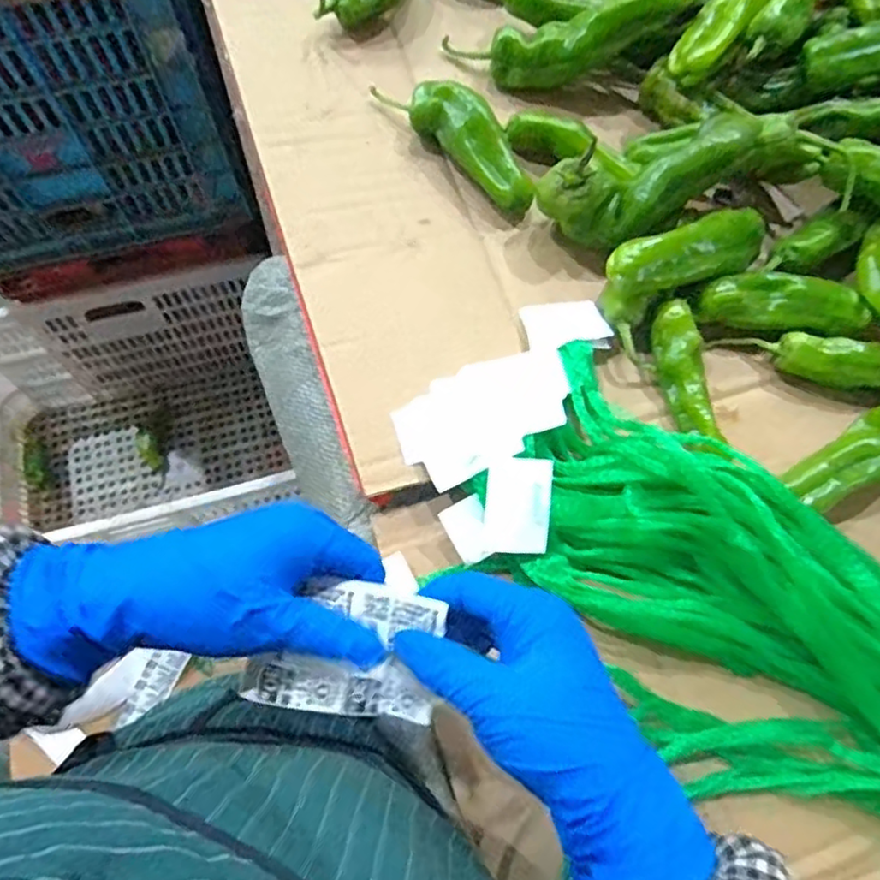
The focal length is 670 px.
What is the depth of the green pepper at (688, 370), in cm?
48.3
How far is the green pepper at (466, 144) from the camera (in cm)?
53.3
